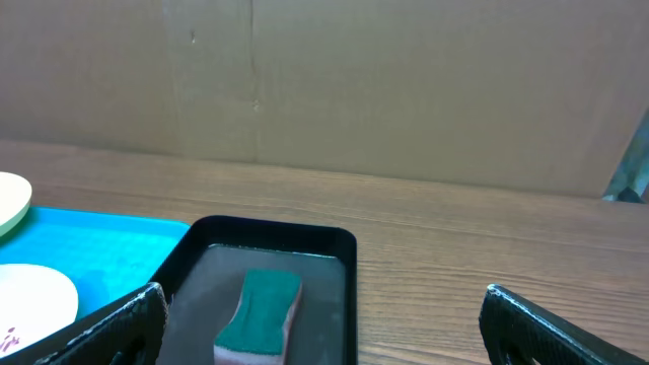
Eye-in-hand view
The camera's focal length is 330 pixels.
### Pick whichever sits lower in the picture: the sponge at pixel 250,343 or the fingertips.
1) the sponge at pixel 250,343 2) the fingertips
1

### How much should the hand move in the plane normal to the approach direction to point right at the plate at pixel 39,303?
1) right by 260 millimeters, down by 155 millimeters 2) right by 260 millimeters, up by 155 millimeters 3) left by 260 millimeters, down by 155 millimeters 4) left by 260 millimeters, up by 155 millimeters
3

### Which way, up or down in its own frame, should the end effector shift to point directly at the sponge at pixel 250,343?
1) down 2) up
1

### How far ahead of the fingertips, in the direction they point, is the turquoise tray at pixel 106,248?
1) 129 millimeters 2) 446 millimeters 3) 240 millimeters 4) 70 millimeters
3

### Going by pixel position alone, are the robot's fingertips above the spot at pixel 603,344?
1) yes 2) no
1

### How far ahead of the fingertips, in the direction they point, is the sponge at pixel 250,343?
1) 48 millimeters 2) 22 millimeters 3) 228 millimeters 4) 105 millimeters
4

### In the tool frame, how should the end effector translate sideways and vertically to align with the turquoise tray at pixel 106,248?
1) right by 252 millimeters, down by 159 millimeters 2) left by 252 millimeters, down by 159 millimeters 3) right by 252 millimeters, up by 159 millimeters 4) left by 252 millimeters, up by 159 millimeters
2

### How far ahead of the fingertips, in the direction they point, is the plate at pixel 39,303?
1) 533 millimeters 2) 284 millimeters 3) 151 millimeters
3

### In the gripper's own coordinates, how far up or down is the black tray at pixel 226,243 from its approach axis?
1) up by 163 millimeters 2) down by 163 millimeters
2

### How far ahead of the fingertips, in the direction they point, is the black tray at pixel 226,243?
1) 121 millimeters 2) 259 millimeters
2

